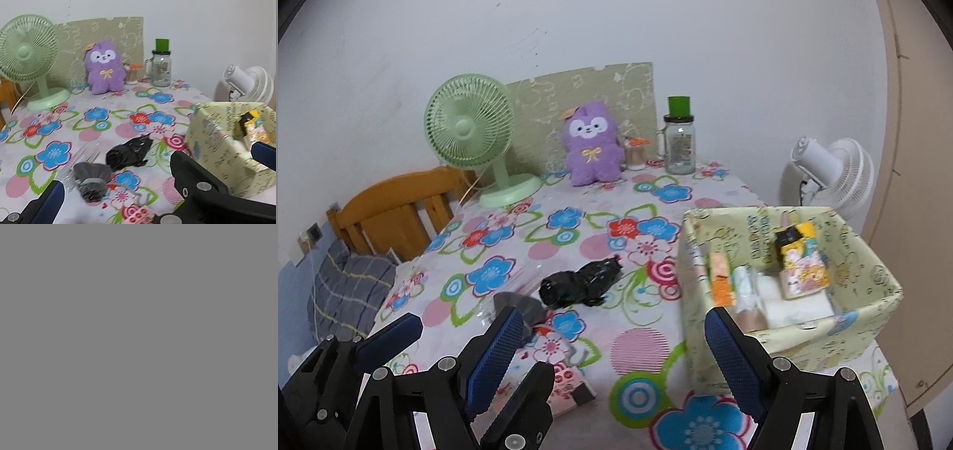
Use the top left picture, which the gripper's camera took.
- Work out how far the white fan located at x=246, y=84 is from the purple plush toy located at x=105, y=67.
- roughly 67.1 cm
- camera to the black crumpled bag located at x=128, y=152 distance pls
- roughly 26.2 cm
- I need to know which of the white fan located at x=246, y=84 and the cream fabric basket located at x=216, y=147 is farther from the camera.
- the white fan
